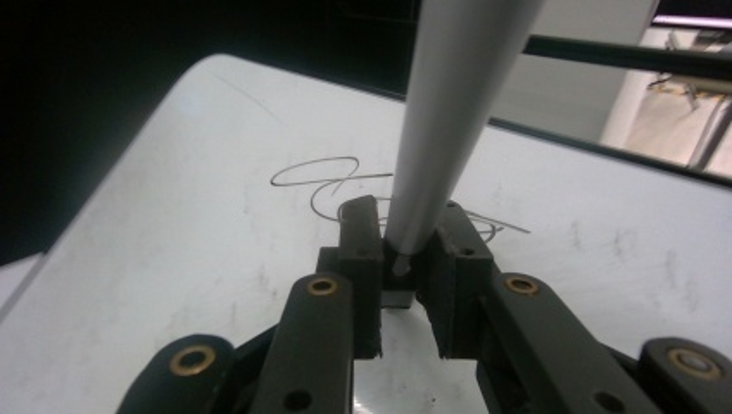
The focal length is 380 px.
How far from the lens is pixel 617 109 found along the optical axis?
125.3 cm

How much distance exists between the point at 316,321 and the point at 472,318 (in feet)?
0.113

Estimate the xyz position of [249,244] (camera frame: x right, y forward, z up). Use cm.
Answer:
(-5.0, 16.3, -1.6)

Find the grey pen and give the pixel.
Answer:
(449, 111)

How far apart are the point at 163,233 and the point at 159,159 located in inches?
2.13

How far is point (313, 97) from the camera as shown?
0.630 feet

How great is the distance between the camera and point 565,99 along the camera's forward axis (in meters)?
1.280

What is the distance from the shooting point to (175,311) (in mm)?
160

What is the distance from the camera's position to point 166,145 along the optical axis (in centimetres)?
22.1

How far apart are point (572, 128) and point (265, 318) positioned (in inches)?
56.41

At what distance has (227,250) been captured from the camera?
16.5 cm

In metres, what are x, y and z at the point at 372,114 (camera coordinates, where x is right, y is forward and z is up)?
(0.003, 0.174, 0.043)

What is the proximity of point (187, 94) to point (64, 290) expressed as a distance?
132 mm

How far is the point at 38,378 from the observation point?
7.09 inches

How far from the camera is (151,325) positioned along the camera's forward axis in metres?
0.163

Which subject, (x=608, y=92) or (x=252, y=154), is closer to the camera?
(x=252, y=154)

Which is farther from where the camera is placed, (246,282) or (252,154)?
(252,154)

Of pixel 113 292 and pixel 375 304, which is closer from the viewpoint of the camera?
pixel 375 304
